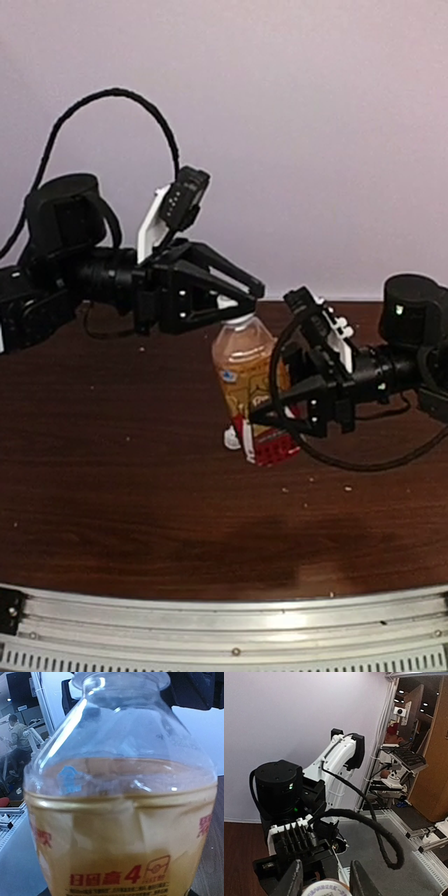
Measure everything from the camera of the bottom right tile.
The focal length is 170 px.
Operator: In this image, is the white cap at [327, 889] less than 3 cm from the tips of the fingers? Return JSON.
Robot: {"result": true}
